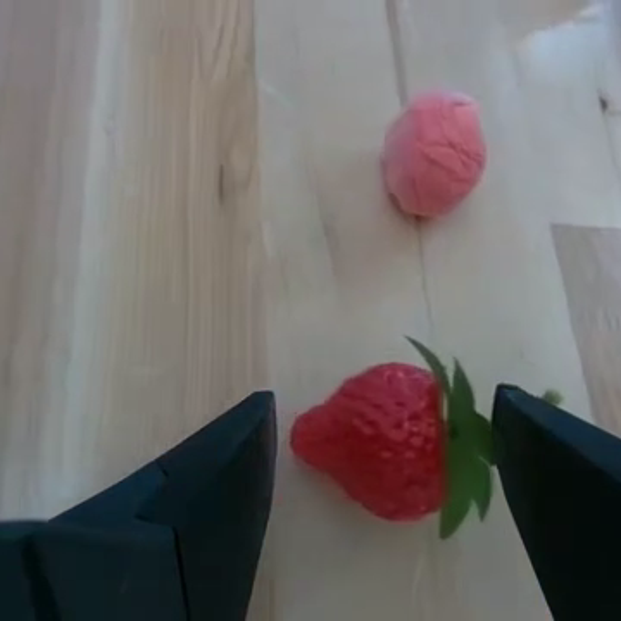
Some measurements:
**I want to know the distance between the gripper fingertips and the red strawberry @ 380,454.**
0.008 m.

